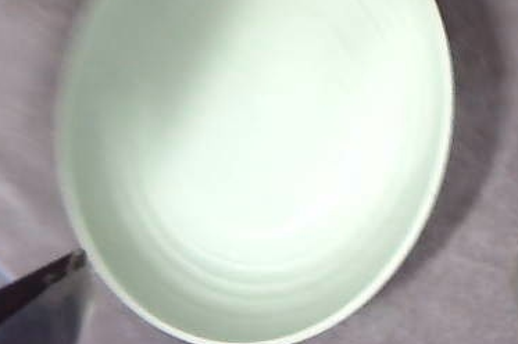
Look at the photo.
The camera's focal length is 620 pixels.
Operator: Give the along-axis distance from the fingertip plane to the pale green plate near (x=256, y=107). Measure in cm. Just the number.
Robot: 15.7
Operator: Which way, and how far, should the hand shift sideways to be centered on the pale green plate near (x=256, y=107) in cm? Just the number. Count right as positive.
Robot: -2.2
